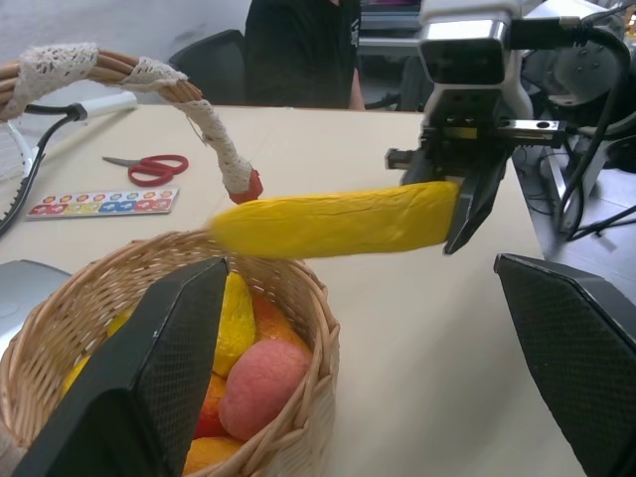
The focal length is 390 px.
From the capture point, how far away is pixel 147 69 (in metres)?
0.183

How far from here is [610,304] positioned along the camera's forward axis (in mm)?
66

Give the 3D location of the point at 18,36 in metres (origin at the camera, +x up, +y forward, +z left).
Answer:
(0.316, 0.611, 0.463)

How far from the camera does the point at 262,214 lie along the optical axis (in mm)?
183

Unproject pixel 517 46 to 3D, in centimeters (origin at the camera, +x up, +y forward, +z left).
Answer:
(9.7, 19.7, -10.3)

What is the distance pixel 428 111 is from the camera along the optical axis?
0.245 metres

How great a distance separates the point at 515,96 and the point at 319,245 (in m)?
0.158

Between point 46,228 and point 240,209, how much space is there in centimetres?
45.8

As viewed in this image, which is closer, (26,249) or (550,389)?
(550,389)

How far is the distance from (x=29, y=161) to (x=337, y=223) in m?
0.627

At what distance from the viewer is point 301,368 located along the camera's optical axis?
245 mm

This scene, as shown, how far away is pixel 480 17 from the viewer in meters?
0.189

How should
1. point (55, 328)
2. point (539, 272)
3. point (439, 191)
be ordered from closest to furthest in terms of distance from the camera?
point (539, 272), point (439, 191), point (55, 328)

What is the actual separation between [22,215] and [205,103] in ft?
1.589

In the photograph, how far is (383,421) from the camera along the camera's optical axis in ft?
0.941

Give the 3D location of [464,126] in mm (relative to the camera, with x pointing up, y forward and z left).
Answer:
(66, 233, -89)

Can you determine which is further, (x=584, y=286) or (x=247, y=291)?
(x=247, y=291)

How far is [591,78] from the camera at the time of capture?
0.874 feet

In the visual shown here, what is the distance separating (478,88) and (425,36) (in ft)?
0.164

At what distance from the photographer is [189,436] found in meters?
0.071

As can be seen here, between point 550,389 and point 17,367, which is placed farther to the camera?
point 17,367

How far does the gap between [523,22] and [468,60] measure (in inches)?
1.11

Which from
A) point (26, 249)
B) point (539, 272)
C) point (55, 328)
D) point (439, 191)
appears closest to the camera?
point (539, 272)
